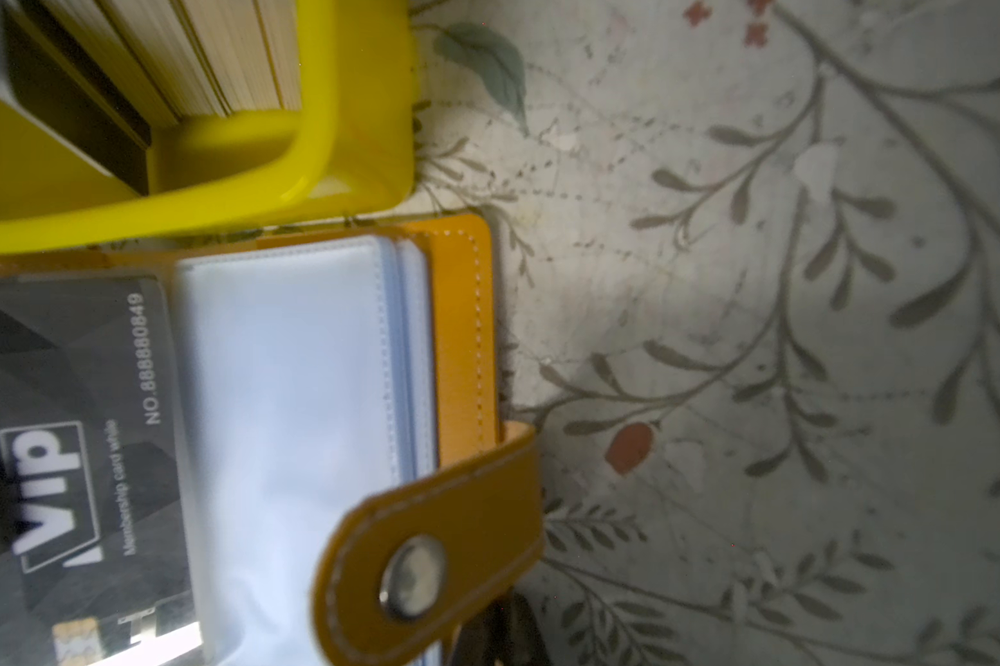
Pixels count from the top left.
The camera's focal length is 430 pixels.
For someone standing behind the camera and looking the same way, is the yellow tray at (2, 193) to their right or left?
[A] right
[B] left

[B]

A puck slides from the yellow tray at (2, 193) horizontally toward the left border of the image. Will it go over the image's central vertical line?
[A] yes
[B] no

[B]

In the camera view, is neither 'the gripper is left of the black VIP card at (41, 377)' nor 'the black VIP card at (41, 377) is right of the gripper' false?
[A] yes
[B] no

[B]

